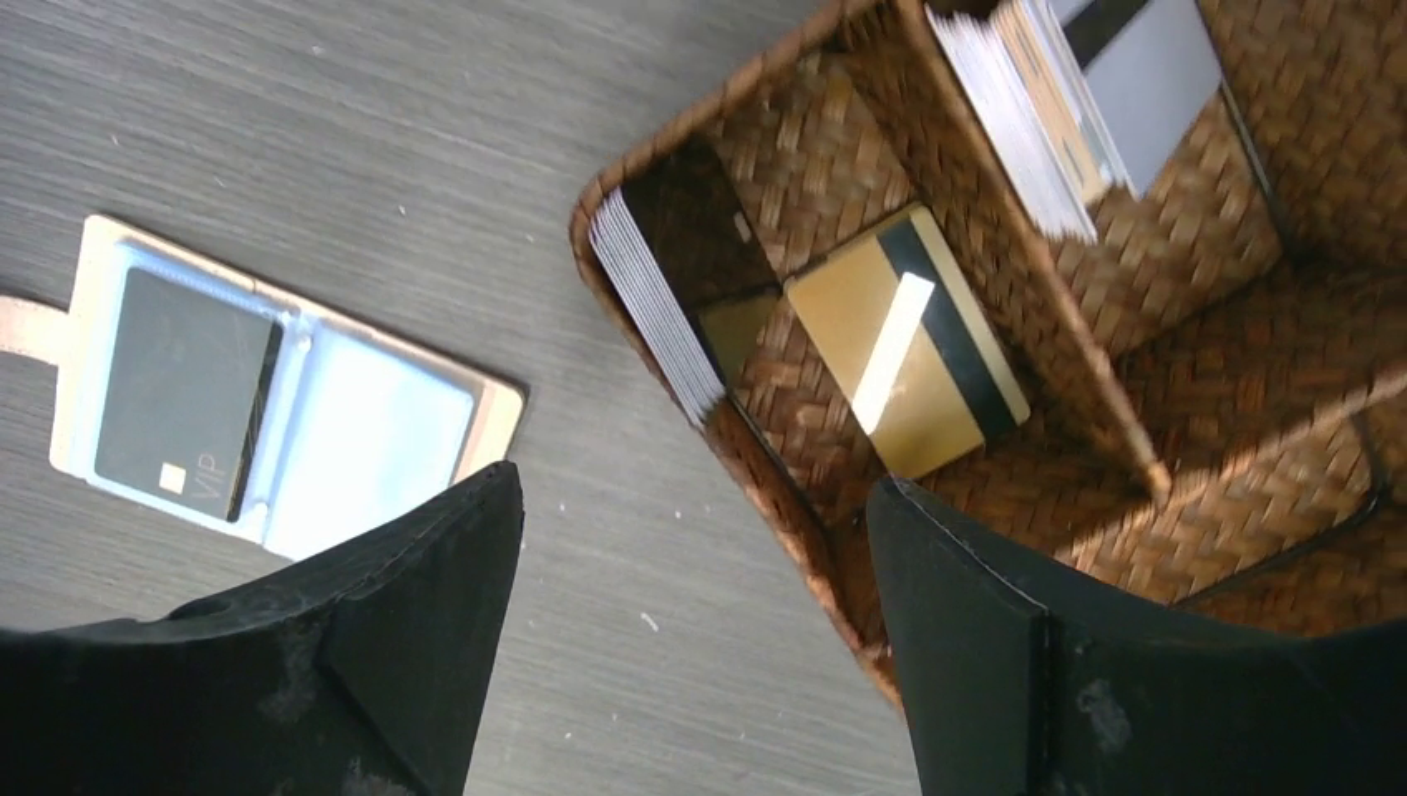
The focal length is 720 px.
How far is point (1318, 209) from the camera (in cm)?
22.2
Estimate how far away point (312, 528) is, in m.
0.28
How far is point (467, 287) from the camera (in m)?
0.25
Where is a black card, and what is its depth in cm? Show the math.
Position in the image: (198, 347)
Endpoints: (110, 377), (262, 414)
Apparent size = sqrt((262 - 110)^2 + (414 - 377)^2) = 156 px
Physical size: about 5.4 cm
Distance = focal length * physical size / apparent size = 720 * 5.4 / 156 = 24.9 cm
